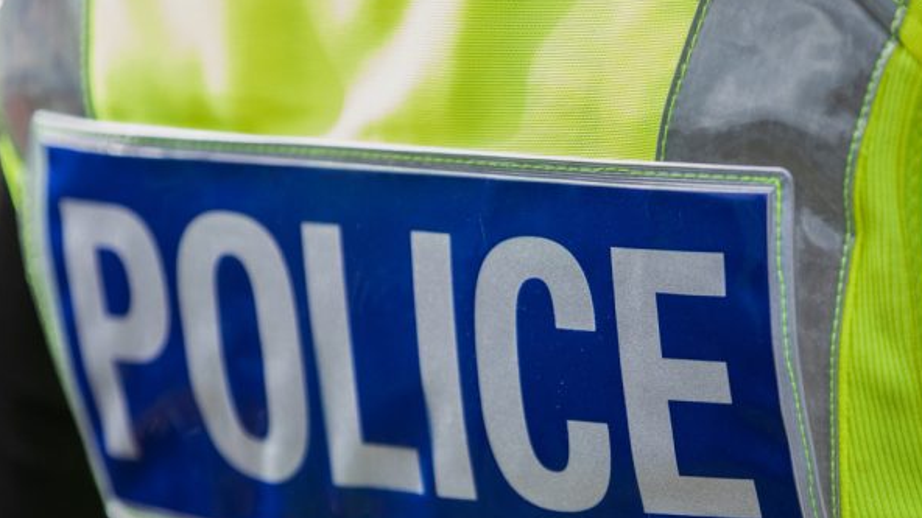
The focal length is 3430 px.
- The white police lettering @ [430, 355] and the point at [5, 487]: how much farther off is the second one? I need it in cm. Just the number.
= 20.1
- Find the distance between the plastic badge panel and the camera. I need it in cm. Just the number.
= 111.2
- depth of the point at [315, 30]
I need it in cm. Just the number.
= 112.8
- i need the depth for the point at [140, 52]
I need it in cm. Just the number.
= 117.1
- Report the depth value at the point at [843, 389]. I need it in cm. Just the number.
= 104.1
